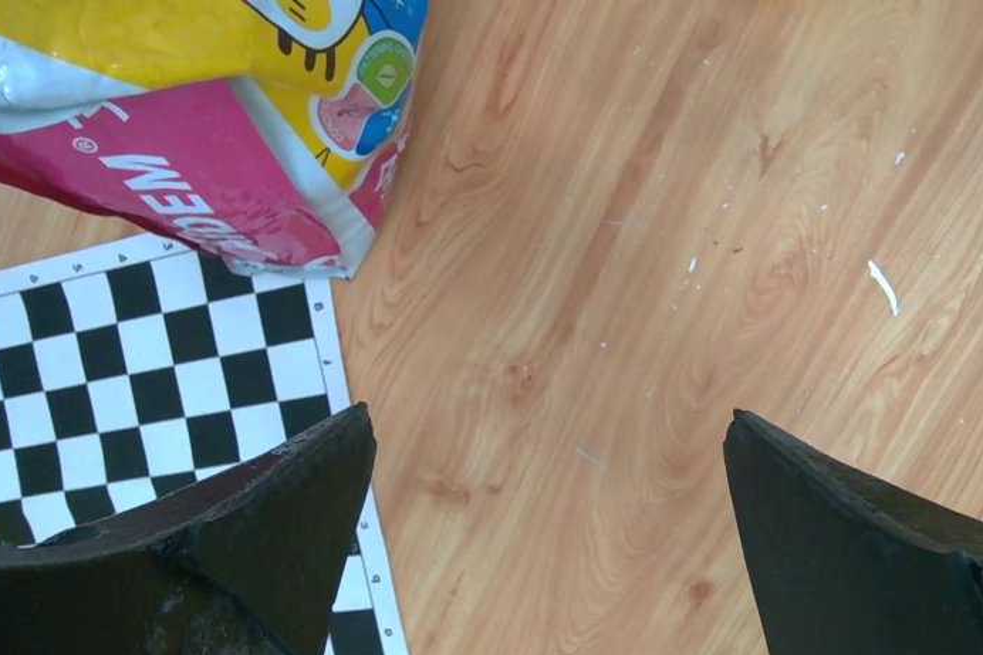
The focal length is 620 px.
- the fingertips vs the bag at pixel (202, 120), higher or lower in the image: lower
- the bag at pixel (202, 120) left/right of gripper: left
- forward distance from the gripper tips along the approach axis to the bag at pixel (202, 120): 12 centimetres
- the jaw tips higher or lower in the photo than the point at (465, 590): higher
